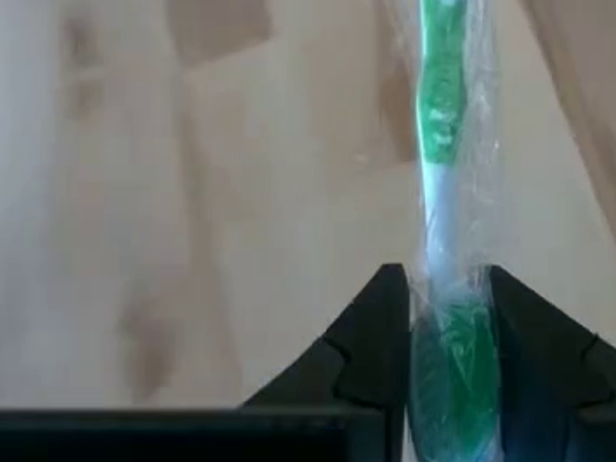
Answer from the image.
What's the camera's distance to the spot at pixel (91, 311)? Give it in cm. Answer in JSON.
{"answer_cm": 20.6}
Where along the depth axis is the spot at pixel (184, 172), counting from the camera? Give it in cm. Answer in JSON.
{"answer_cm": 20.7}
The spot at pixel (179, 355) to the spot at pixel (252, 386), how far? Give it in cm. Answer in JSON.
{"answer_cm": 2.8}
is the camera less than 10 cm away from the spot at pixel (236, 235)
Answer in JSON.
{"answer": false}
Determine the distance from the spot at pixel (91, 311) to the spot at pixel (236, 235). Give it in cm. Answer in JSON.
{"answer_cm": 5.8}
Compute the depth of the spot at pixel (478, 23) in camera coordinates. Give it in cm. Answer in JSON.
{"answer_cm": 18.5}
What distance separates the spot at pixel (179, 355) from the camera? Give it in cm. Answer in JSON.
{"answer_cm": 19.3}
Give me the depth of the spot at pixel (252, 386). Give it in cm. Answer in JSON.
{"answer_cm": 18.2}
